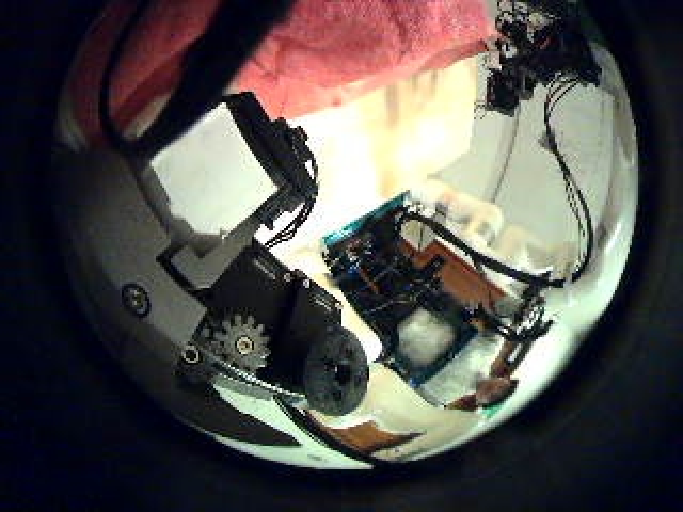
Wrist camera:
(1) At what distance from the camera does the surface at (338,237) appear?
(a) 92.6 cm (b) 48.2 cm
Solution: b
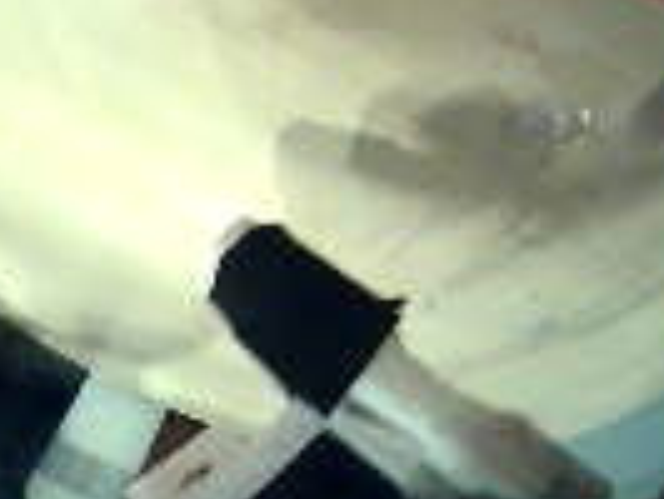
(2) At what distance from the camera does the surface at (351,256) appear?
(a) 23.5 cm (b) 2.4 cm (c) 5.2 cm (d) 11.0 cm
Solution: d
